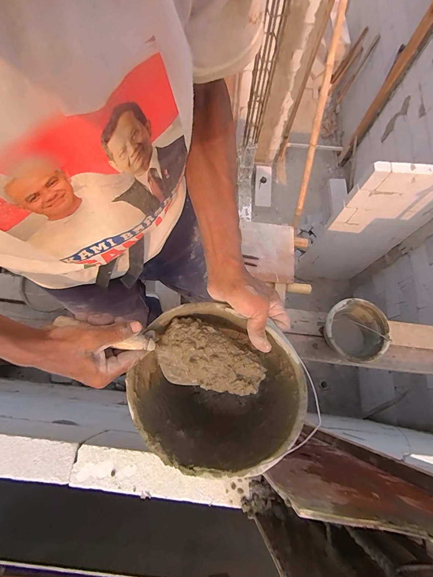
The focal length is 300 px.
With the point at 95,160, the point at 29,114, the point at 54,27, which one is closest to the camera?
the point at 54,27

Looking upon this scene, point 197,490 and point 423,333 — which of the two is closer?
point 197,490

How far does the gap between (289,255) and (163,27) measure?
4.597 ft

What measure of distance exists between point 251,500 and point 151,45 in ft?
2.267

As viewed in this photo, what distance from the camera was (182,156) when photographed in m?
0.324

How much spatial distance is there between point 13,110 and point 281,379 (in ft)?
1.523

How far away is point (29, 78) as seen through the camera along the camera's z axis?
0.558ft

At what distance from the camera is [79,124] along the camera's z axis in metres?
0.209

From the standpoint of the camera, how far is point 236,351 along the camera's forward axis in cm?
42.2

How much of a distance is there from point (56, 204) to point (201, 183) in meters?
0.194

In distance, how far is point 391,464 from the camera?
0.607 metres

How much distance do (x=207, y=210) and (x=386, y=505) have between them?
0.476 metres

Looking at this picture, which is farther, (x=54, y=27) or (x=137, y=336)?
(x=137, y=336)

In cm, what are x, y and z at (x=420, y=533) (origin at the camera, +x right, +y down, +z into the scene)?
(22.4, 26.9, 33.1)

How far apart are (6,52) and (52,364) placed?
0.998 feet

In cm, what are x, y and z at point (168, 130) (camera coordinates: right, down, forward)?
(-4.4, -14.7, 27.4)

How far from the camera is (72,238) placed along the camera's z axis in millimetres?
321

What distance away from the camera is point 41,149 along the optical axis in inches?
8.40

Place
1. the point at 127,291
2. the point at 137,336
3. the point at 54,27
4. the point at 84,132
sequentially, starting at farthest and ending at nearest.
the point at 127,291
the point at 137,336
the point at 84,132
the point at 54,27

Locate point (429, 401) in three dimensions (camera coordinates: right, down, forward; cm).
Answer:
(151.3, 80.6, 214.0)

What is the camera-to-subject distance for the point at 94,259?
372 millimetres

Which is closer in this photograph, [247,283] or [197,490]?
[247,283]

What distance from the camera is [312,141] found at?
254.0 cm
